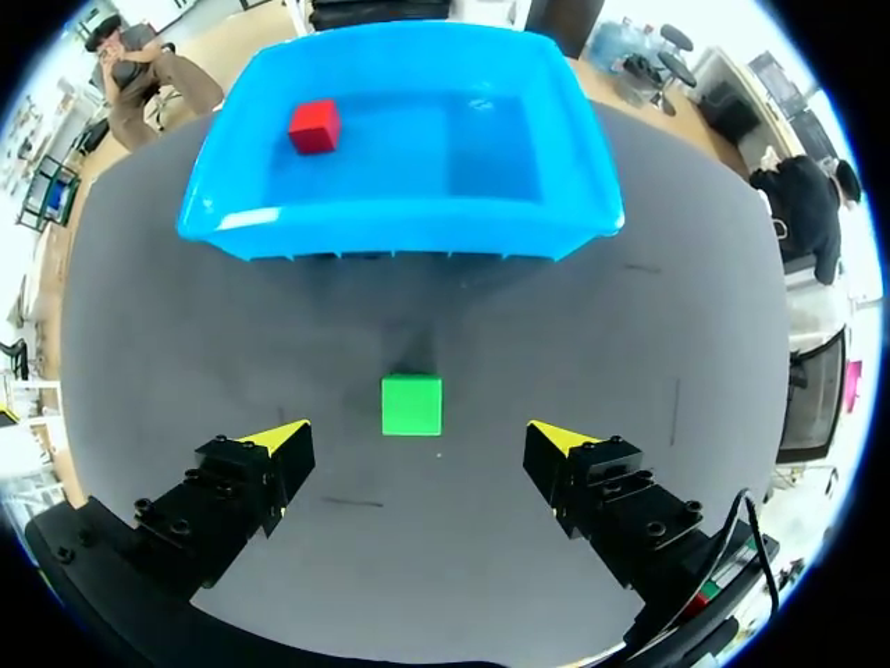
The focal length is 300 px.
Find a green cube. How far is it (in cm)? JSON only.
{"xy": [412, 397], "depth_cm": 14.3}
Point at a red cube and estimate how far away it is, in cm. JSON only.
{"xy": [313, 131], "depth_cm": 15.8}
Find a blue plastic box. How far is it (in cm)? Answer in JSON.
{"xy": [474, 149], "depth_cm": 18.4}
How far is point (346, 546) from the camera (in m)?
0.16
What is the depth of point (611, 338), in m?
0.18
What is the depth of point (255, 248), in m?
0.15
